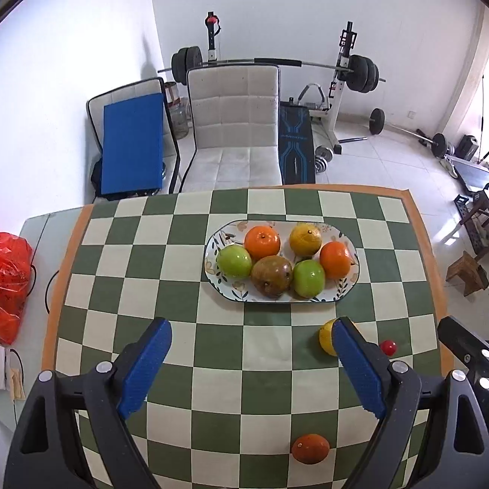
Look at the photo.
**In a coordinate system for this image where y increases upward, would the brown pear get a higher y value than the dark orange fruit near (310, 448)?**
yes

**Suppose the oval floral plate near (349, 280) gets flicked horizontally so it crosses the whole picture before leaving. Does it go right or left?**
left

